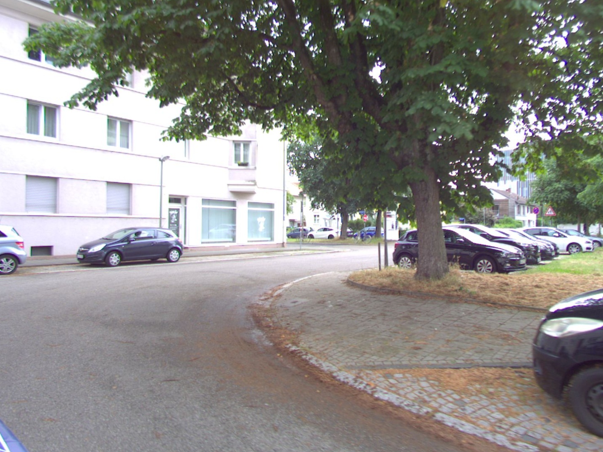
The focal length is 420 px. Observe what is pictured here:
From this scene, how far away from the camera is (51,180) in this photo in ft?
59.5

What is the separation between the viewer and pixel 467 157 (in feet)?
27.9

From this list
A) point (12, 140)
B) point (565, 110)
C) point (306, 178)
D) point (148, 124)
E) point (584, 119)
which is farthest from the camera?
point (306, 178)

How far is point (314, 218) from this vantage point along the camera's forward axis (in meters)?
66.8

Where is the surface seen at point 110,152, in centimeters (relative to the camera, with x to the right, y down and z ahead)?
(-881, -332, 1981)

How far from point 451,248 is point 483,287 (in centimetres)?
144

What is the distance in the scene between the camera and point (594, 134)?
965 centimetres

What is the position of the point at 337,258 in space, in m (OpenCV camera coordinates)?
(1.72, 1.53, 19.99)

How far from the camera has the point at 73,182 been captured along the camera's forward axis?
18.7m

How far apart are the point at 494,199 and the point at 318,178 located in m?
26.8

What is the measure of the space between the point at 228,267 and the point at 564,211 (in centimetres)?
3054

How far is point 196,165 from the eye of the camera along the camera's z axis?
916 inches

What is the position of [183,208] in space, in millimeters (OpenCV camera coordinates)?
(-6342, -892, 23078)

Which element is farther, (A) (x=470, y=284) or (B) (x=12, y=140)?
(B) (x=12, y=140)

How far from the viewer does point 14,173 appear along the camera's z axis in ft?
55.9

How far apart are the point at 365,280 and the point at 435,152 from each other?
10.2 ft

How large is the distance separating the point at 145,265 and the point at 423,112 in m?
14.5

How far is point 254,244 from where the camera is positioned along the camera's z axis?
86.6 feet

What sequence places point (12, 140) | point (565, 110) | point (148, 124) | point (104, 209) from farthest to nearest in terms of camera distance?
1. point (148, 124)
2. point (104, 209)
3. point (12, 140)
4. point (565, 110)

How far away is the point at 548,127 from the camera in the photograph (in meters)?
8.92

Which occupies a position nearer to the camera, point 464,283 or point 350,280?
point 464,283

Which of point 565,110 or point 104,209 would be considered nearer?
point 565,110

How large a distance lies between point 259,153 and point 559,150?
19.8m
